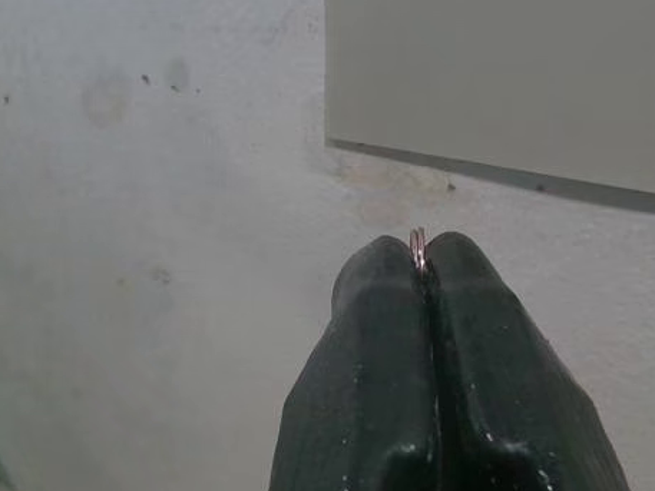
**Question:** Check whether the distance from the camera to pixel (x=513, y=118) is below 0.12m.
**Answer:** No

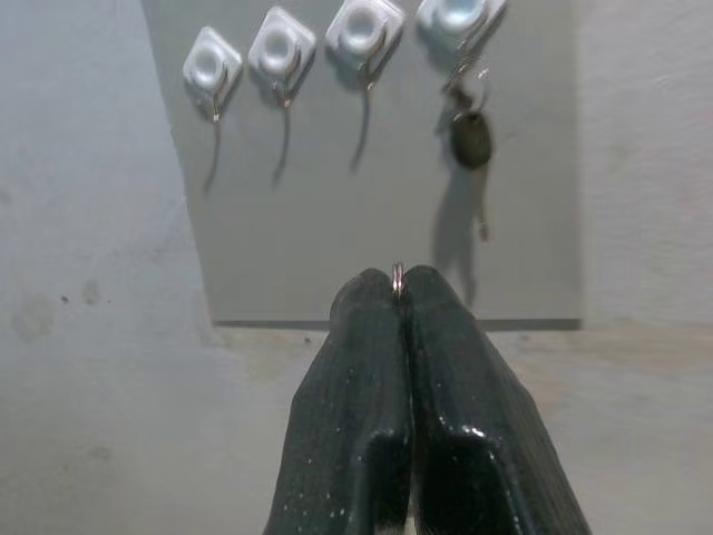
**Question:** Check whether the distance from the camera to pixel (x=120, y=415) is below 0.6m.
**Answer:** Yes

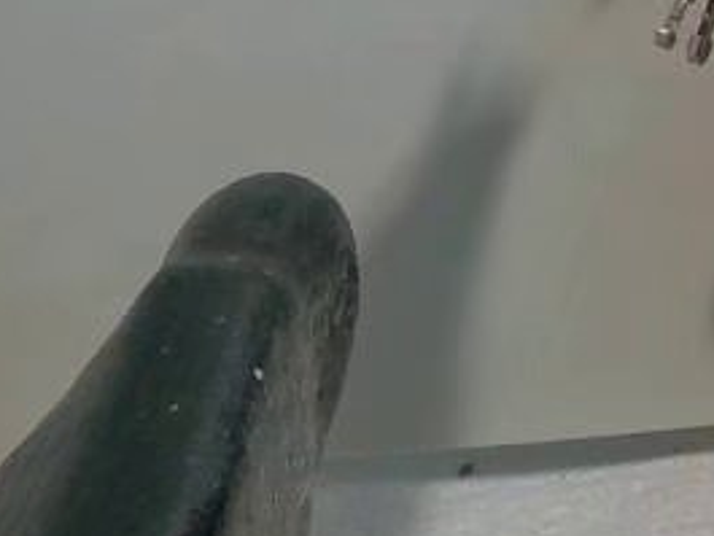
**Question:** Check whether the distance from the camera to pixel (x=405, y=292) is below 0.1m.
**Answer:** No

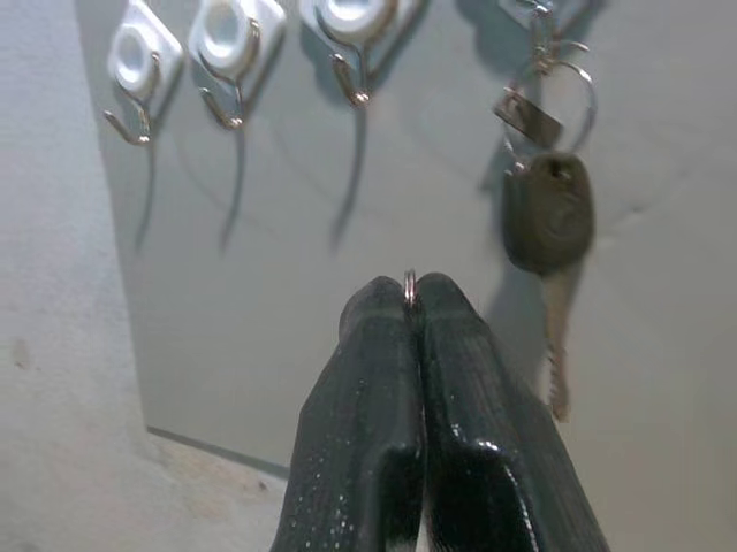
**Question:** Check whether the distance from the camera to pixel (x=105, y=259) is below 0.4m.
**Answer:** Yes

